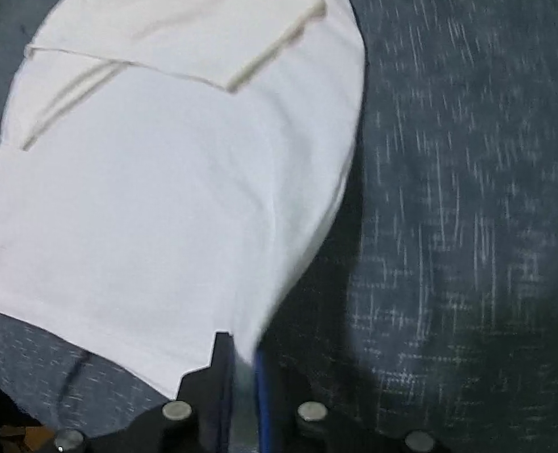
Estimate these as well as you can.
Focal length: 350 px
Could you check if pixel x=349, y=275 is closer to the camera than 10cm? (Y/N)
N
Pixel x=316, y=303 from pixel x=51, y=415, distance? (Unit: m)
0.223m
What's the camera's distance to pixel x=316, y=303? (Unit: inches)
6.4in
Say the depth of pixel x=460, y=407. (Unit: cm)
12.2cm
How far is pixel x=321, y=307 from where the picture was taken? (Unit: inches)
6.3in
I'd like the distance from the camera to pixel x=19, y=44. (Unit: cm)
46.2cm
